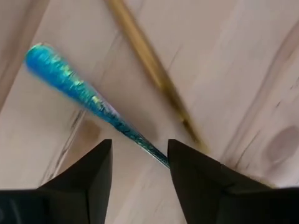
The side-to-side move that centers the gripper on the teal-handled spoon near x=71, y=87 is 0.04 m left.
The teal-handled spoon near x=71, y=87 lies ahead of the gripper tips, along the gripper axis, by 0.01 m.
